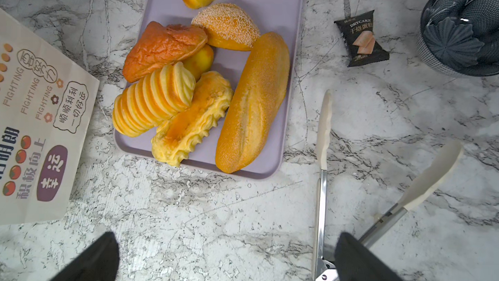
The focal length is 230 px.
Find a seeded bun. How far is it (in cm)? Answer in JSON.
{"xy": [227, 24], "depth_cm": 33.4}
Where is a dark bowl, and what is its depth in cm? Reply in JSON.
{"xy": [475, 29], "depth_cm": 31.0}
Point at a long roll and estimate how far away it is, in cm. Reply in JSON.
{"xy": [253, 102], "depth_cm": 30.4}
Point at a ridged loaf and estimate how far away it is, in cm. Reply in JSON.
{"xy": [153, 99], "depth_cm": 30.4}
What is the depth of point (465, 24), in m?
0.314
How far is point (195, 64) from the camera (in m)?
0.349
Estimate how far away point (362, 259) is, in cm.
7.5
